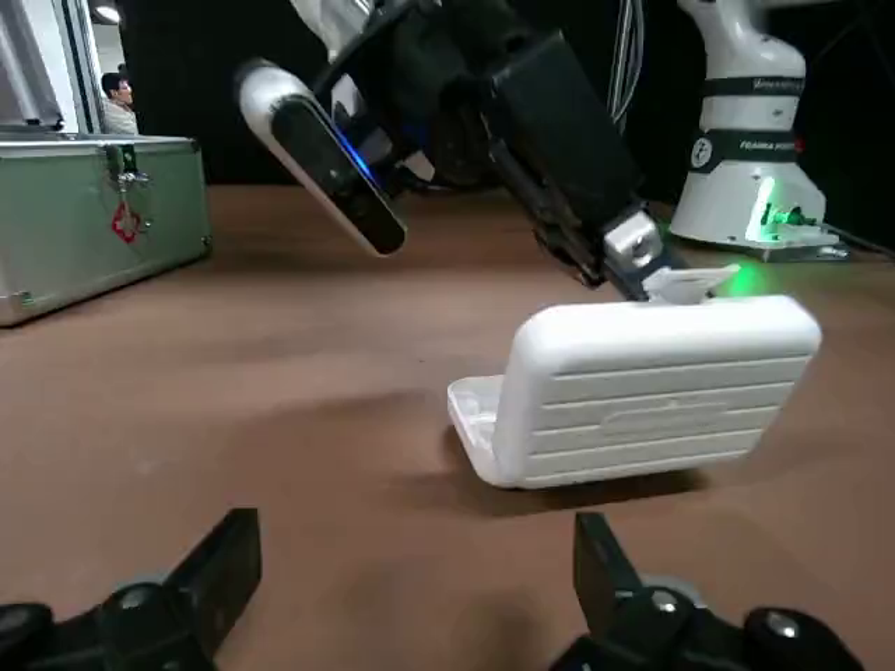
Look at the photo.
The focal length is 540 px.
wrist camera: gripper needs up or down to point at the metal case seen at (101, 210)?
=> up
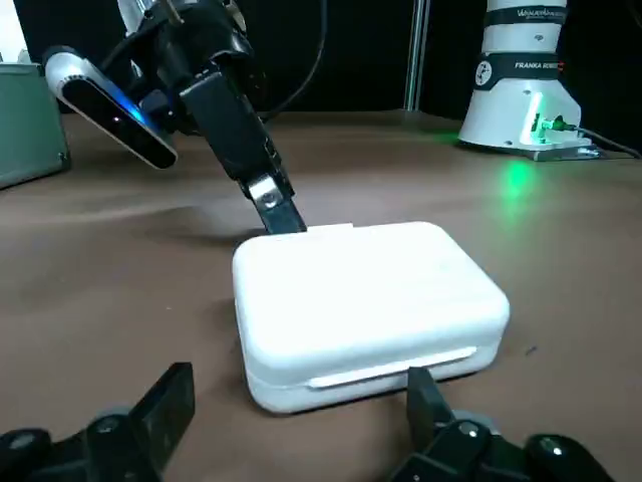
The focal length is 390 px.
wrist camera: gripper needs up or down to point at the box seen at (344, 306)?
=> up
